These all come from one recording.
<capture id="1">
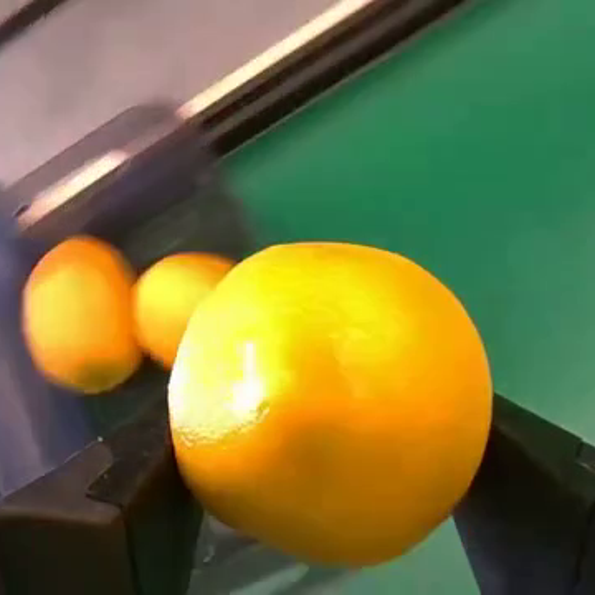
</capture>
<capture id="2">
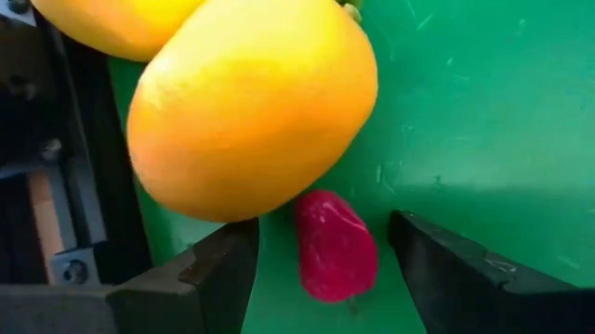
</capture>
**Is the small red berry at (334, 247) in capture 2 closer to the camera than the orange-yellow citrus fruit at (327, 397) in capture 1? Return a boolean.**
False

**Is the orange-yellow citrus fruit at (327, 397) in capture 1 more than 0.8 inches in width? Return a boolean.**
True

